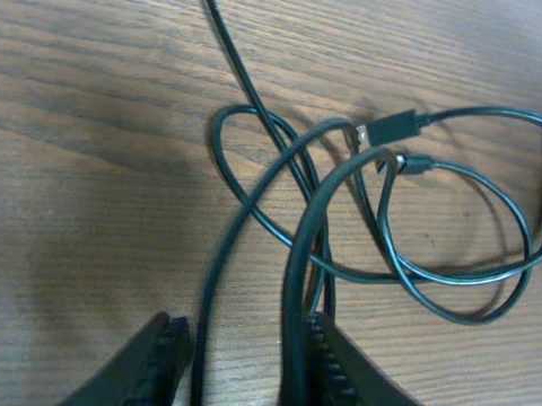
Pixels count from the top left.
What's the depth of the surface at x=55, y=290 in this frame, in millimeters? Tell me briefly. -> The surface at x=55, y=290 lies at roughly 143 millimeters from the camera.
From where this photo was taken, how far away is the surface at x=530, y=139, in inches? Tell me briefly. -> The surface at x=530, y=139 is at a depth of 11.8 inches.
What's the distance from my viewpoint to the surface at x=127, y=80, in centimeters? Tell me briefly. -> From the viewpoint of this photo, the surface at x=127, y=80 is 17.9 centimeters away.
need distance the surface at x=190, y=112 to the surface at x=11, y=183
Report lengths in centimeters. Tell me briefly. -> The surface at x=190, y=112 and the surface at x=11, y=183 sit about 8.9 centimeters from each other.
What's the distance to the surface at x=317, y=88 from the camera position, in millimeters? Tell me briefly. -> In this image, the depth of the surface at x=317, y=88 is roughly 228 millimeters.
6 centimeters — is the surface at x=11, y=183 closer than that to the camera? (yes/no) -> No
